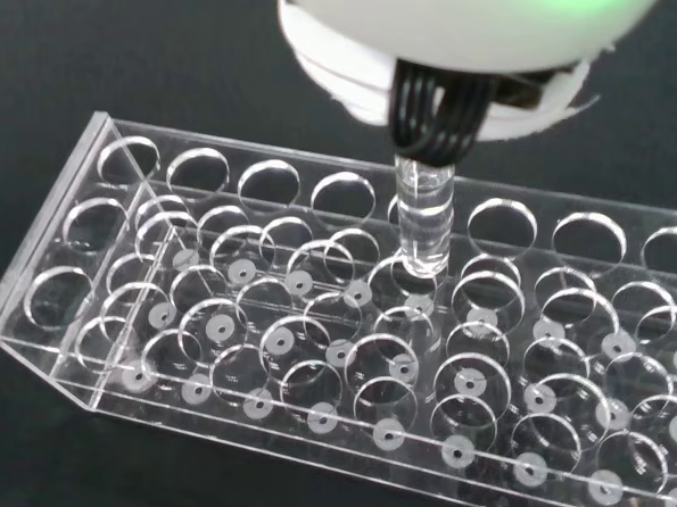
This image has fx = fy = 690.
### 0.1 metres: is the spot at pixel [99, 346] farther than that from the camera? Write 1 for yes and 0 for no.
1

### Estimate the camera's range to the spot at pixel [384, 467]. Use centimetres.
Depth: 23.7 centimetres.

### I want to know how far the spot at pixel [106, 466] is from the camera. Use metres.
That's 0.245 metres.

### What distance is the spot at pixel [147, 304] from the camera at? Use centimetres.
That's 26.6 centimetres.

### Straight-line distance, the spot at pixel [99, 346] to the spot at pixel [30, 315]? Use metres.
It comes to 0.043 metres.

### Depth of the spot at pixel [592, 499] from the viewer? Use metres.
Its depth is about 0.225 metres.

